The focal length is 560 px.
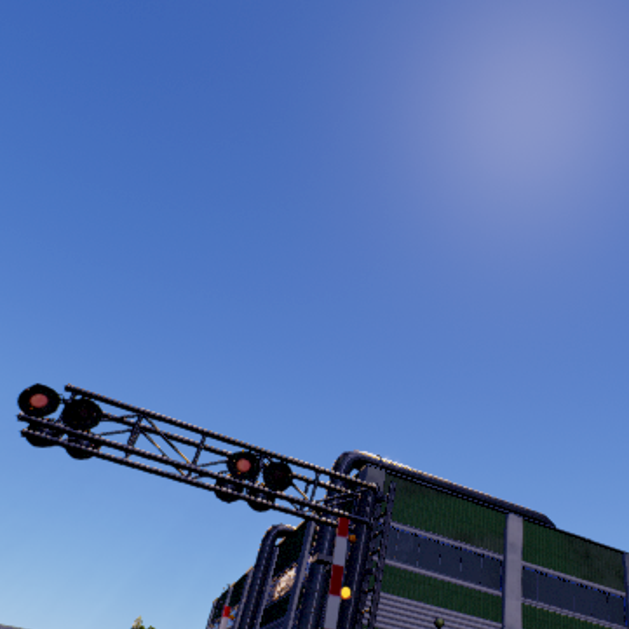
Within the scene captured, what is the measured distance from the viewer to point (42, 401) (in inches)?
466

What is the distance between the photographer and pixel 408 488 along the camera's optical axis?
25579 mm

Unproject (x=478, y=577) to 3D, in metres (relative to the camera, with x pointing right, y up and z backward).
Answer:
(7.82, -12.88, -23.99)

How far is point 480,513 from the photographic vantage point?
25972 millimetres

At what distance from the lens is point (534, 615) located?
2351cm

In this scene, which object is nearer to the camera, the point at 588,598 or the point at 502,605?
the point at 502,605

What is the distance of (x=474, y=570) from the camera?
2417cm

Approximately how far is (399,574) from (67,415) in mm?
16988

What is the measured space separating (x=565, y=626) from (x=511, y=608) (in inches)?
135

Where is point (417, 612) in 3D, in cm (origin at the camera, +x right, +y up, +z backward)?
(447, -1332, -2208)

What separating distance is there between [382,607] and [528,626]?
25.4 feet

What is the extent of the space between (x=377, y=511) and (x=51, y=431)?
25.5ft

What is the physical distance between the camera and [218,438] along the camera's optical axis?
12872mm

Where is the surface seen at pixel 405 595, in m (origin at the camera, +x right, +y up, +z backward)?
(3.97, -12.62, -22.40)

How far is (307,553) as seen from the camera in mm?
29960

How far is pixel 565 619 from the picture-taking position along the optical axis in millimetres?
23858

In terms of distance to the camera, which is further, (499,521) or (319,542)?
(499,521)

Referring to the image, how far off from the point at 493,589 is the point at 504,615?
4.13 ft

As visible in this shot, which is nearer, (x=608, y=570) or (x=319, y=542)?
(x=319, y=542)

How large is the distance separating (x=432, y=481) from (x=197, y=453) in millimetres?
17818

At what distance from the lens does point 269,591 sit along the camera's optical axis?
35.5 m
